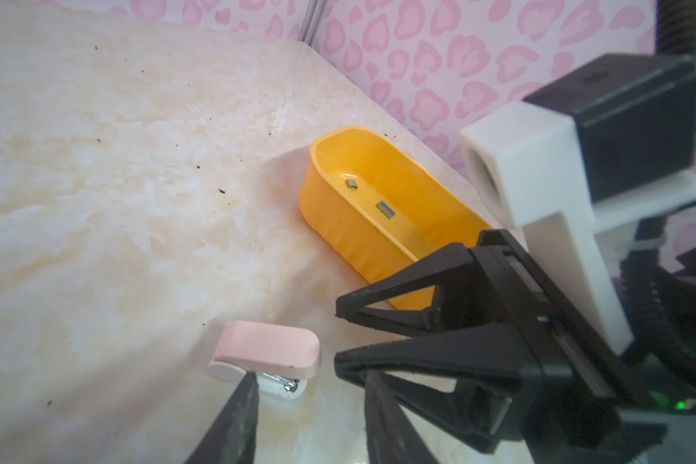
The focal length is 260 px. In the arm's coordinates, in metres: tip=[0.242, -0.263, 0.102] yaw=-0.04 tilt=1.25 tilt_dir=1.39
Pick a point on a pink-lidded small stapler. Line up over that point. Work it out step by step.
Pink-lidded small stapler: pixel (279, 351)
Spot straight below the gripper: (245, 434)
Error right in the image ≈ 0.003 m
Error up in the image ≈ 0.030 m
Image right, in the arm's axes = (cos(yaw), sin(yaw)) = (cos(-0.04), sin(-0.04)) = (0.999, -0.040)
Image up, in the arm's axes = (-sin(yaw), cos(yaw)) = (0.040, 0.999)
Move = error right × image right + error up × image up = 0.003 × (0.999, -0.040) + 0.030 × (0.040, 0.999) = (0.004, 0.030) m
Goal = tip + move = (0.242, -0.263) + (0.004, 0.030) = (0.246, -0.233) m
Distance to move = √(0.004² + 0.030²) = 0.030 m
Lined up before moving (within 0.02 m)? 0.030 ≥ 0.02, so no
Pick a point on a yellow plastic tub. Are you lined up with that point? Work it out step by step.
Yellow plastic tub: pixel (381, 244)
Spot straight below the gripper: (245, 434)
Error right in the image ≈ 0.084 m
Error up in the image ≈ 0.121 m
Image right, in the arm's axes = (cos(yaw), sin(yaw)) = (cos(-0.04), sin(-0.04)) = (0.999, -0.040)
Image up, in the arm's axes = (-sin(yaw), cos(yaw)) = (0.040, 0.999)
Move = error right × image right + error up × image up = 0.084 × (0.999, -0.040) + 0.121 × (0.040, 0.999) = (0.089, 0.118) m
Goal = tip + move = (0.242, -0.263) + (0.089, 0.118) = (0.331, -0.145) m
Distance to move = √(0.089² + 0.118²) = 0.148 m
Lined up (within 0.02 m)? 0.148 ≥ 0.02, so no
